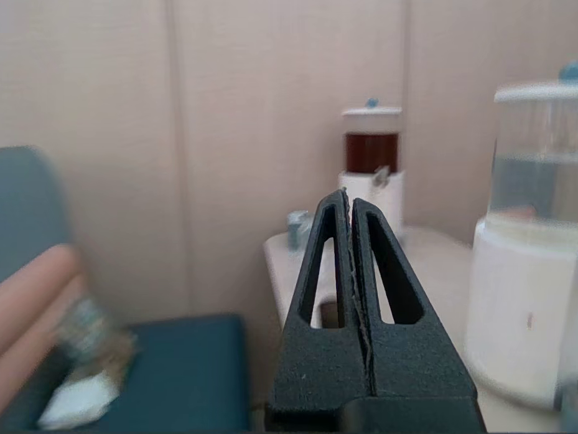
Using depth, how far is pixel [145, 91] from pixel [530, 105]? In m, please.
1.25 m
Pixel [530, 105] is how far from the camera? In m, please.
0.54 m
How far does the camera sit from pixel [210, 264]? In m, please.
1.62 m
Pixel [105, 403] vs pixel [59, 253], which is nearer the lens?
pixel [105, 403]
